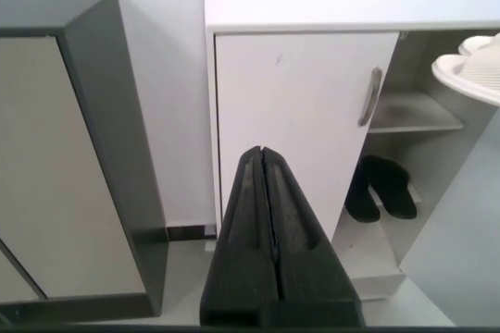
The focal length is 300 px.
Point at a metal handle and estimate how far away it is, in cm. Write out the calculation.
Position in the image: (377, 72)
Edges: (363, 126), (379, 69)
Apparent size = sqrt((379 - 363)^2 + (126 - 69)^2) = 59 px
Real size: about 9.0 cm
Distance = focal length * real size / apparent size = 300 * 9.0 / 59 = 45.8 cm
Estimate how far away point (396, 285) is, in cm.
79.8
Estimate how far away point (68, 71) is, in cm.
39.4
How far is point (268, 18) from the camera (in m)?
0.392
